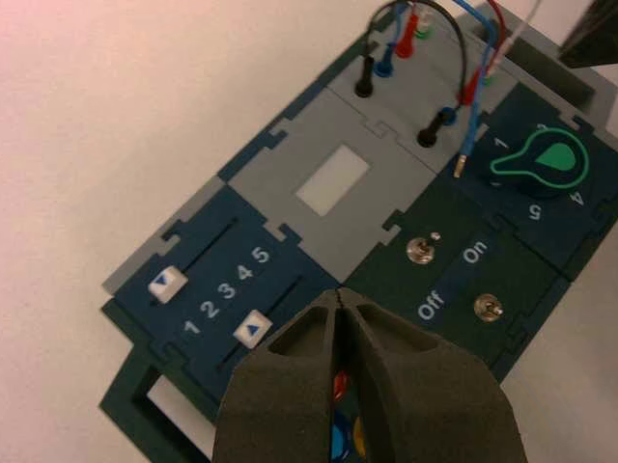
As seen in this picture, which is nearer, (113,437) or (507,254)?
(507,254)

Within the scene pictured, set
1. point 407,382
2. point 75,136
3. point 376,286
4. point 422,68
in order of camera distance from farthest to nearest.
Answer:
1. point 75,136
2. point 422,68
3. point 376,286
4. point 407,382

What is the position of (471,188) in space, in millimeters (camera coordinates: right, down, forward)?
(108, -29, 277)

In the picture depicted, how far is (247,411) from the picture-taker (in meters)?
0.071

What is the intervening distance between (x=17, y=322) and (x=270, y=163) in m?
0.243

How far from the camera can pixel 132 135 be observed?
0.375m

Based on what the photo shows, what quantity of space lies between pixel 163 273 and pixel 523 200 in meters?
0.233

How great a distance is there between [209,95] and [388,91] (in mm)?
177

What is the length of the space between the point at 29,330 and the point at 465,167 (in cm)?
35.2

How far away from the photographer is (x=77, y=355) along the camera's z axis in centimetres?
32.5

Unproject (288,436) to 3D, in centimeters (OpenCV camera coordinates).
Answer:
(-0.3, 3.4, 6.9)

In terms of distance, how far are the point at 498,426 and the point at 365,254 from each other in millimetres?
196

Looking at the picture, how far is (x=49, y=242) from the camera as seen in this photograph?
0.347m

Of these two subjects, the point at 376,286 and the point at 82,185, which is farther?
the point at 82,185

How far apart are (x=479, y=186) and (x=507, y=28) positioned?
133 mm

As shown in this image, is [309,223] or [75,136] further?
[75,136]

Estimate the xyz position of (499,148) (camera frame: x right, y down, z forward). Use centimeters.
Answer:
(13.1, -5.7, 28.6)

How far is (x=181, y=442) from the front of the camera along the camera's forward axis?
238mm

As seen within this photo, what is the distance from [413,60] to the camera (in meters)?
0.302

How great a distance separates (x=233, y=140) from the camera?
0.376 meters

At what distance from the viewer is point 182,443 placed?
0.238 meters

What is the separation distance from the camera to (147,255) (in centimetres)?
26.0

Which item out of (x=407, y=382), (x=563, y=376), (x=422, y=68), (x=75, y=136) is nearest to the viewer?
(x=407, y=382)
